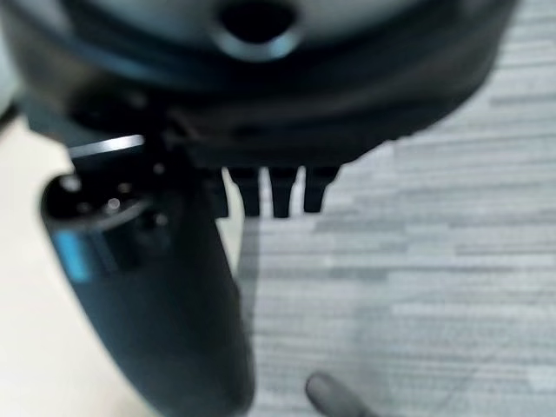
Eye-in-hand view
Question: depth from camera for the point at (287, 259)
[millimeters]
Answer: 667 millimeters

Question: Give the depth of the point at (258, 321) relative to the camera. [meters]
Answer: 0.627 meters

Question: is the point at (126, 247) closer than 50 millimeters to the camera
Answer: No

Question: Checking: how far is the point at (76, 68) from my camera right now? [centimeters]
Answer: 4.7 centimeters

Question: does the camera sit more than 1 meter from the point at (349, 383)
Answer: No

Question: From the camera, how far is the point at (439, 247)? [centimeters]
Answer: 59.7 centimeters

